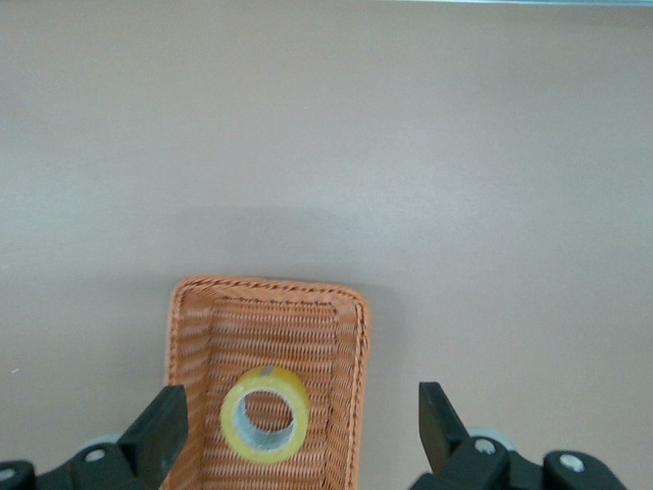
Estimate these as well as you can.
Operator: Distance of the basket seen at (232, 326) from the lens?
1: 5.2 cm 2: 53.7 cm 3: 24.6 cm 4: 11.3 cm
Robot: 2
Operator: Compute the up-down displacement of the tape seen at (261, 446) from the gripper's pointing axis in the gripper frame.
1: down 23.6 cm 2: up 23.6 cm
Robot: 1
Operator: I need to center on the tape seen at (261, 446). Shift left or right?
1: left 2: right
Robot: 1
